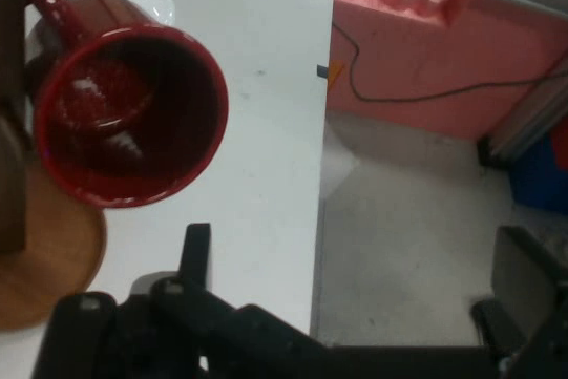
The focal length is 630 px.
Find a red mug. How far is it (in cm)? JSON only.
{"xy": [127, 90], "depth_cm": 40.8}
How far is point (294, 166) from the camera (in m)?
0.645
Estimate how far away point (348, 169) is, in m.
1.405
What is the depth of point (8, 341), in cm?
47.3
